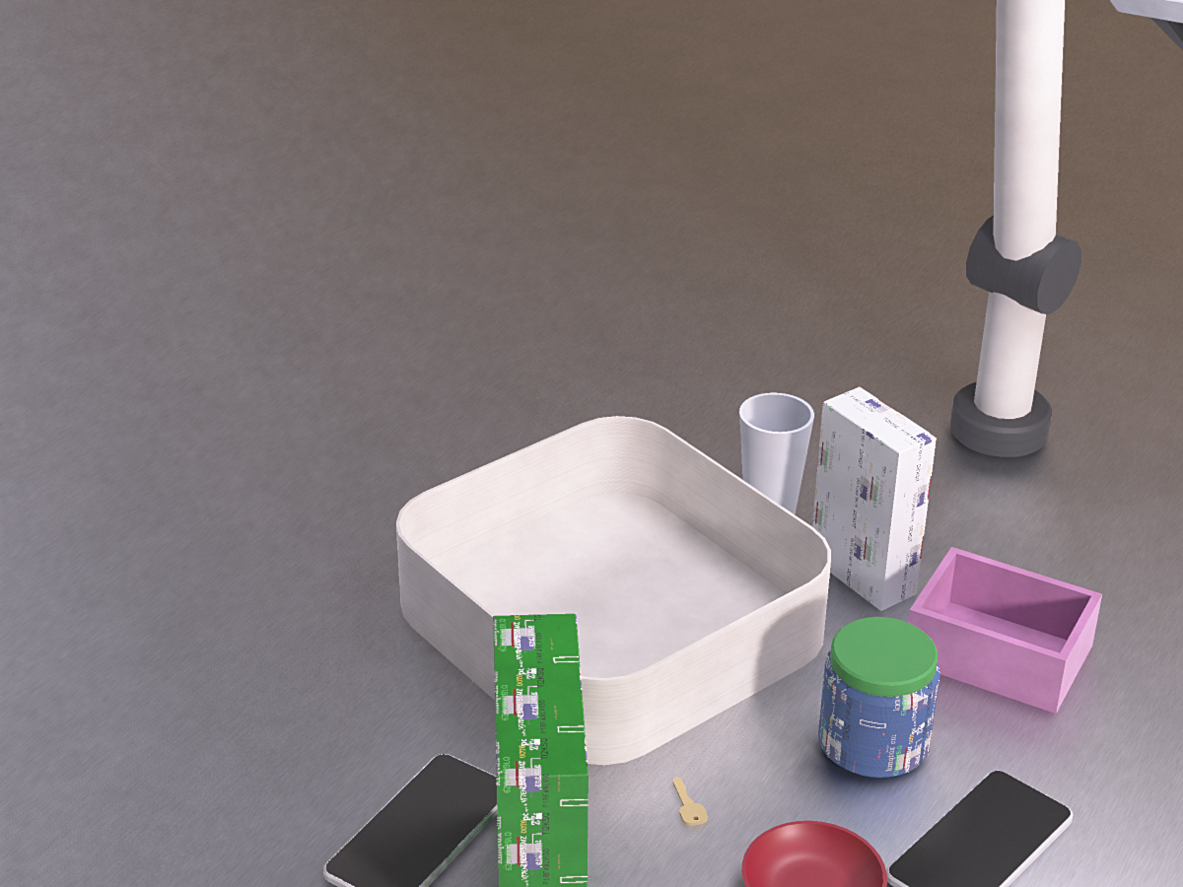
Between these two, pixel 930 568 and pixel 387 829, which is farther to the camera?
pixel 930 568

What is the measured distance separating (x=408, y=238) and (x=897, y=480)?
0.831m

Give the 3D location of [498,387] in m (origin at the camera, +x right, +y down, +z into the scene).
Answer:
(-0.095, -0.057, 2.067)

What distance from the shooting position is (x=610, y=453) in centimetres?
188.5

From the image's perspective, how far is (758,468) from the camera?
1.835 meters

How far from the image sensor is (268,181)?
8.017 feet

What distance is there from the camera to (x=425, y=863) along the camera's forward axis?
1.508m

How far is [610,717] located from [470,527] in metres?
0.301

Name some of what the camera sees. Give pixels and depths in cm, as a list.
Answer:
- phone [983, 837]: 153.6 cm
- bin [624, 573]: 181.0 cm

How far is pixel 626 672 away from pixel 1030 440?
514mm

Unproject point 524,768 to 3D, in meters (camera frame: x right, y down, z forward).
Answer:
(-0.043, 0.212, 1.318)

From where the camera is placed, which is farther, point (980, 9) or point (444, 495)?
point (980, 9)

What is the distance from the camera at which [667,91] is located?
2.671 m

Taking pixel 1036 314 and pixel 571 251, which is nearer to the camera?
pixel 1036 314

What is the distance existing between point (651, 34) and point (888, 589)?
4.221 ft

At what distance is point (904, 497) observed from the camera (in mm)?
1711

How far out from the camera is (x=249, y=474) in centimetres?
193.6

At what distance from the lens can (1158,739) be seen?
1639 mm
